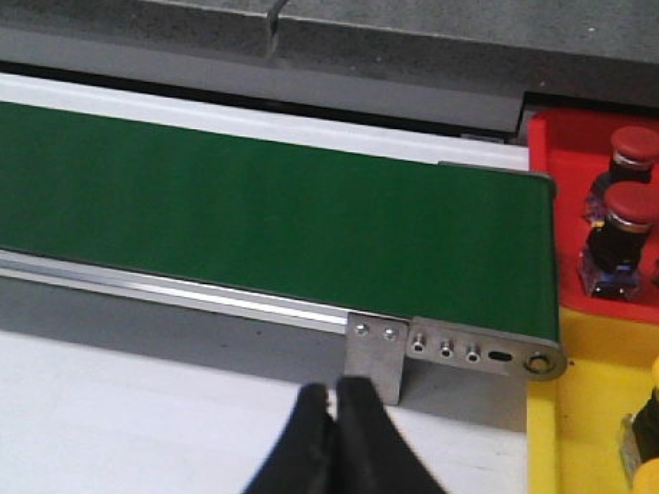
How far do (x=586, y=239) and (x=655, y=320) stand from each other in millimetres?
117

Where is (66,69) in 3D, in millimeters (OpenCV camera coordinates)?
(-260, -175, 702)

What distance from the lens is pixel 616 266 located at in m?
0.459

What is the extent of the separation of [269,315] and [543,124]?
335 millimetres

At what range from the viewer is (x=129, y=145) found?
48.8 cm

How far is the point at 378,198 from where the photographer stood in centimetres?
44.9

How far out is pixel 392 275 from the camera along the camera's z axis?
1.294ft

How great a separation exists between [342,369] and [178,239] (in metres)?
0.127

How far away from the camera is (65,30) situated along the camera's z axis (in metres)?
0.661

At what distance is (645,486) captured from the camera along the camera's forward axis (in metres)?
0.290

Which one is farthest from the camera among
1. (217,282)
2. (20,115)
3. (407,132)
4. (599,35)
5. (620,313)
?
(407,132)

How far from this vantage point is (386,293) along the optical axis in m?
0.383

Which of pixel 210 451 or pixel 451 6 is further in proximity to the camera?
pixel 451 6

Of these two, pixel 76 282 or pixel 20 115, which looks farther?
pixel 20 115

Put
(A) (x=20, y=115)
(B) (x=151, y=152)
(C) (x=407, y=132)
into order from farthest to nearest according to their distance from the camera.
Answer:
(C) (x=407, y=132) > (A) (x=20, y=115) > (B) (x=151, y=152)

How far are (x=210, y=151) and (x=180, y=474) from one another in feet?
0.709

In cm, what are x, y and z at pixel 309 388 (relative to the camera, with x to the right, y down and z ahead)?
(-0.3, 2.2, 10.8)

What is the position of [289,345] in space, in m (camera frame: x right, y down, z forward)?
(-0.025, 0.062, 0.448)

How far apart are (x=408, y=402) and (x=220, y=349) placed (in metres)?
0.121

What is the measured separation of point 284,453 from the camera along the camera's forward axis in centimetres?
8.9

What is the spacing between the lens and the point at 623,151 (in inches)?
19.34

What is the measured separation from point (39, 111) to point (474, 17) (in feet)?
1.184

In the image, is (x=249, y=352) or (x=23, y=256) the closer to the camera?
(x=23, y=256)
